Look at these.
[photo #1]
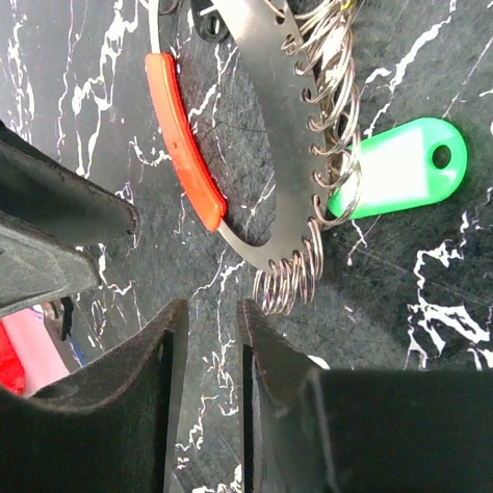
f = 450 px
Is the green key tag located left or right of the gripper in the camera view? right
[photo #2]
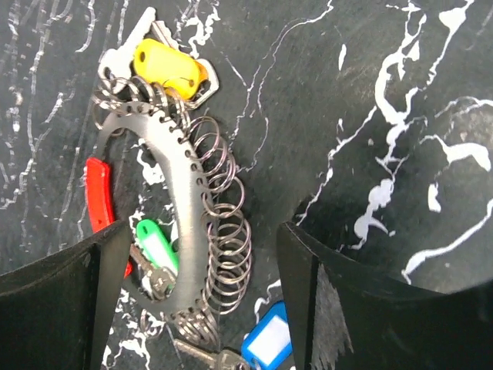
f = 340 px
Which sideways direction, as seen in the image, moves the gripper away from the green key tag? right
